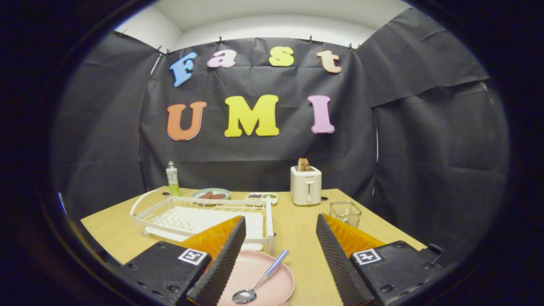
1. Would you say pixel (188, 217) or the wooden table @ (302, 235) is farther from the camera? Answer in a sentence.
Pixel (188, 217) is farther.
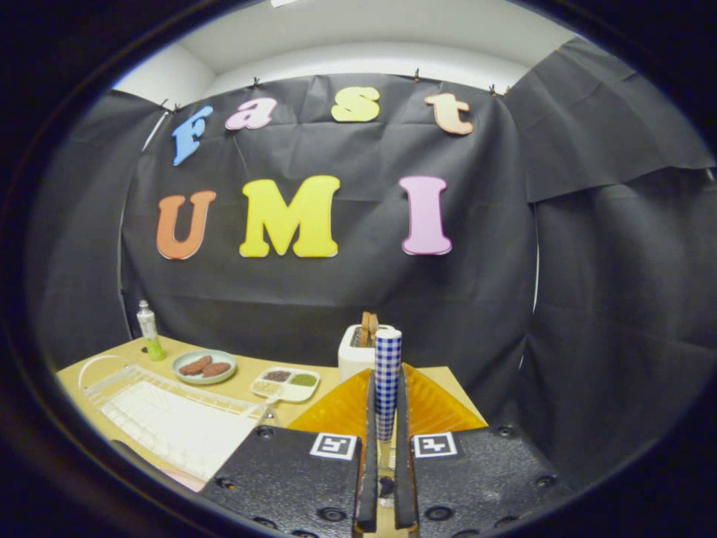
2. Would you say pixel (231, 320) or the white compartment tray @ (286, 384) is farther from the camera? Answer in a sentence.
Pixel (231, 320) is farther.
